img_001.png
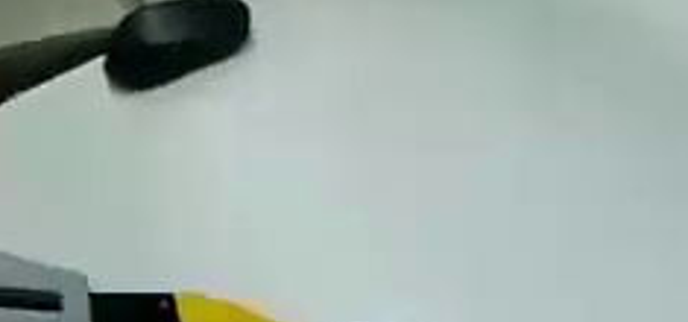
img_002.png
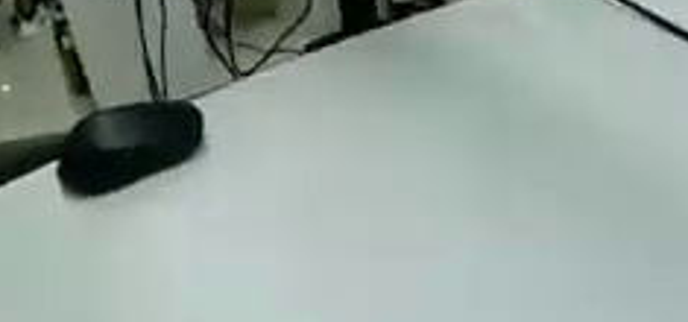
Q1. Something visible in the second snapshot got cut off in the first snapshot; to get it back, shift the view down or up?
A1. Up

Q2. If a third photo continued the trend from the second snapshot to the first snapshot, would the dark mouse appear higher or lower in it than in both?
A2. Higher

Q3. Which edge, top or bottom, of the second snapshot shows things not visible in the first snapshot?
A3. Top

